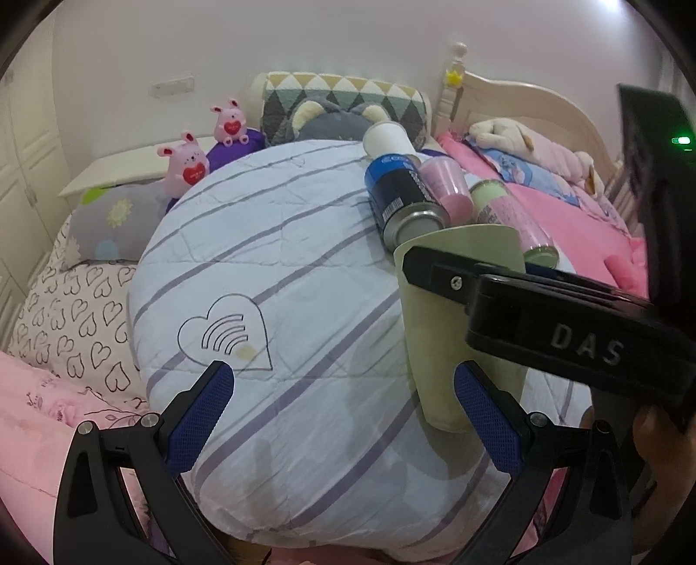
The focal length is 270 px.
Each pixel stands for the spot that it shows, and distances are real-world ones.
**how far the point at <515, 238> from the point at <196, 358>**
19.3 centimeters

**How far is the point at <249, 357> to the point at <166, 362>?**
5.9 centimeters

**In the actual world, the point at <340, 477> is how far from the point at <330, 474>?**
0.6 centimeters

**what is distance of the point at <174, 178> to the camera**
45.3 centimeters

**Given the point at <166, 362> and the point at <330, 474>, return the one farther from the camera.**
The point at <166, 362>

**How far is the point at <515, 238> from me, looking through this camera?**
10.9 centimeters

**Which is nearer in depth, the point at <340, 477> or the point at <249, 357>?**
The point at <340, 477>

